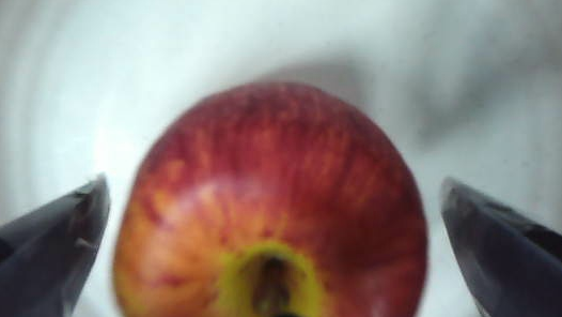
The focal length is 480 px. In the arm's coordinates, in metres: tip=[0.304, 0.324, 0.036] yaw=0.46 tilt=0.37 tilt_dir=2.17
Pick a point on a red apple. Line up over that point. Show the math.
Red apple: pixel (272, 217)
Where the gripper would land: (278, 191)
Gap right in the picture ≈ 0.001 m
Gap up in the picture ≈ 0.004 m
Picture right, in the arm's axes = (cos(yaw), sin(yaw)) = (cos(0.46), sin(0.46)) = (0.896, 0.444)
Picture up, in the arm's axes = (-sin(yaw), cos(yaw)) = (-0.444, 0.896)
Move = gap right * picture right + gap up * picture up = 0.001 * (0.896, 0.444) + 0.004 * (-0.444, 0.896) = (-0.001, 0.004) m
Target = tip + move = (0.304, 0.324) + (-0.001, 0.004) = (0.303, 0.328) m
Length of the move = sqrt((-0.001)^2 + 0.004^2) = 0.004 m
Lined up to begin with (within 0.02 m)? 0.004 < 0.02, so yes
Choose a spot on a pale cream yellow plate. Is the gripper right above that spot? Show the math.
Pale cream yellow plate: pixel (89, 4)
Where the gripper would land: (278, 191)
Gap right in the picture ≈ -0.058 m
Gap up in the picture ≈ 0.053 m
Picture right, in the arm's axes = (cos(yaw), sin(yaw)) = (cos(0.46), sin(0.46)) = (0.896, 0.444)
Picture up, in the arm's axes = (-sin(yaw), cos(yaw)) = (-0.444, 0.896)
Move = gap right * picture right + gap up * picture up = -0.058 * (0.896, 0.444) + 0.053 * (-0.444, 0.896) = (-0.075, 0.022) m
Target = tip + move = (0.304, 0.324) + (-0.075, 0.022) = (0.229, 0.346) m
Length of the move = sqrt((-0.075)^2 + 0.022^2) = 0.078 m
Lined up (within 0.02 m)? 0.078 >= 0.02, so no
